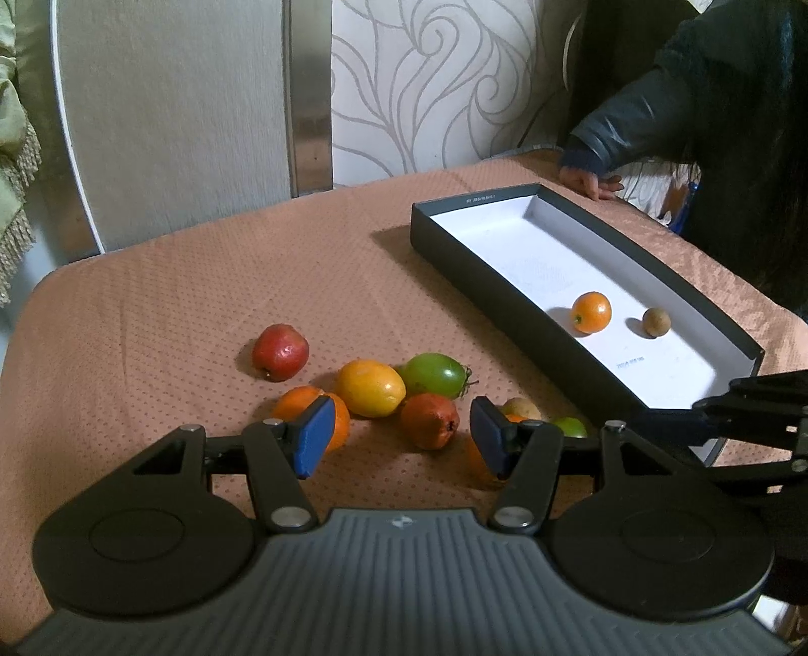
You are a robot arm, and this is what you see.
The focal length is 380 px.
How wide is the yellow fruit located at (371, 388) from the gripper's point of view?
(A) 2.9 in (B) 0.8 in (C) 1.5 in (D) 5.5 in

C

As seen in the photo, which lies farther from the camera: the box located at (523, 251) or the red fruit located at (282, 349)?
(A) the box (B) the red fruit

A

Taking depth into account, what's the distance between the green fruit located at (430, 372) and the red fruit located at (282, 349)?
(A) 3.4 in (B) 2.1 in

A

